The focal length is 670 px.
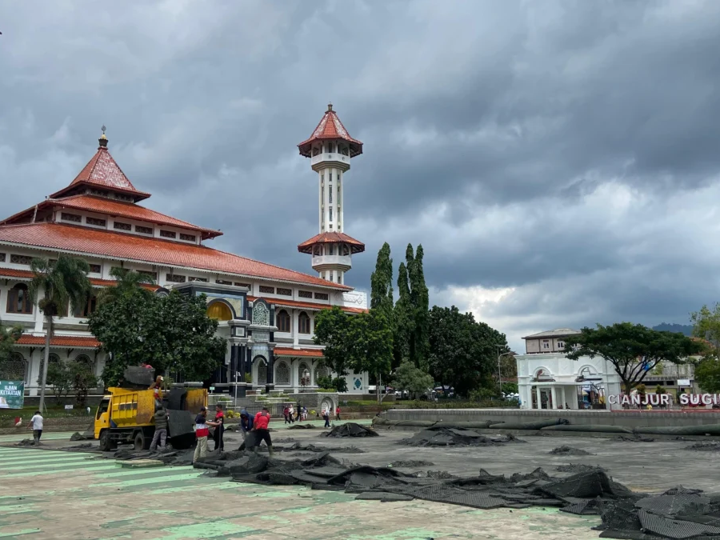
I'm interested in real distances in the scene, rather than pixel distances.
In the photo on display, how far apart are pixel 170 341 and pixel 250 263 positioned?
77.1 ft

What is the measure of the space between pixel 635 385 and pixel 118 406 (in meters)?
39.4

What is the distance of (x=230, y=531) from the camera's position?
7.59 m

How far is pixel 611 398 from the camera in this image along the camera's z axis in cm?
3579

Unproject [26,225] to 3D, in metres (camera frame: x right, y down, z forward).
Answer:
(-25.48, -3.43, 51.10)

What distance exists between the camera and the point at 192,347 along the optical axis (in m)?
39.4

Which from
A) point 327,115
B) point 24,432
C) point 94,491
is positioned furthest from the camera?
point 327,115

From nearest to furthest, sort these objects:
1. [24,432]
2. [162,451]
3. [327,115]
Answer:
[162,451] < [24,432] < [327,115]

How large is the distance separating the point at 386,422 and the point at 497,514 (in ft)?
80.7

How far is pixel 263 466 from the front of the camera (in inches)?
499

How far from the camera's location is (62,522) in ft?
27.0

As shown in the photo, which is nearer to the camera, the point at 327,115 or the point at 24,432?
the point at 24,432

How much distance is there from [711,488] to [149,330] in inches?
1278

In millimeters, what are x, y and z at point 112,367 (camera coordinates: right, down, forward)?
(-14248, 5611, 38516)

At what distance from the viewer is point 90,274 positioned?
49.4 metres

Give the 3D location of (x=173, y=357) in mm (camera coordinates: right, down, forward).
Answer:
(-10673, 4977, 38287)

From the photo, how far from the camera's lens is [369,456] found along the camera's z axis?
17.6 metres

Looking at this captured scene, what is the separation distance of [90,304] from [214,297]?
30.0 ft

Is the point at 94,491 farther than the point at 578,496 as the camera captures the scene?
Yes

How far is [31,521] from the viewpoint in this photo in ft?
27.5

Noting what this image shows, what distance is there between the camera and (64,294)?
124 feet

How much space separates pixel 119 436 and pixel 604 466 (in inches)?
518

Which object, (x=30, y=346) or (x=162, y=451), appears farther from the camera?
(x=30, y=346)
